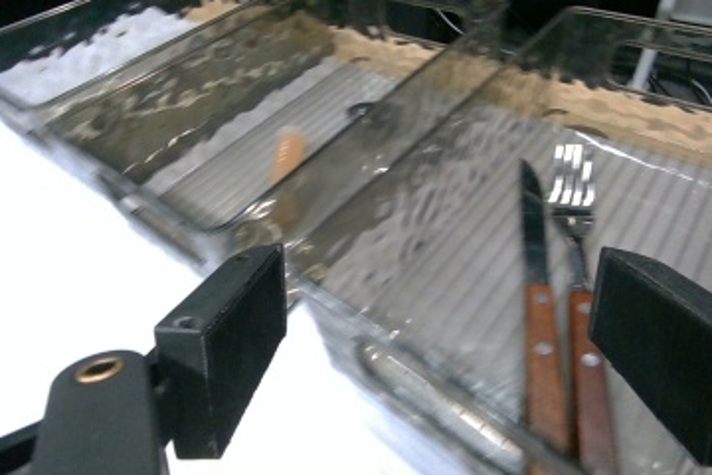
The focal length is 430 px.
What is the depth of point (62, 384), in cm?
5.7
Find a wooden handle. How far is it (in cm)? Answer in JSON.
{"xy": [594, 430], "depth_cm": 17.4}
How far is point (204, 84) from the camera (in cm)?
31.4
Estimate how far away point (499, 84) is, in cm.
24.0
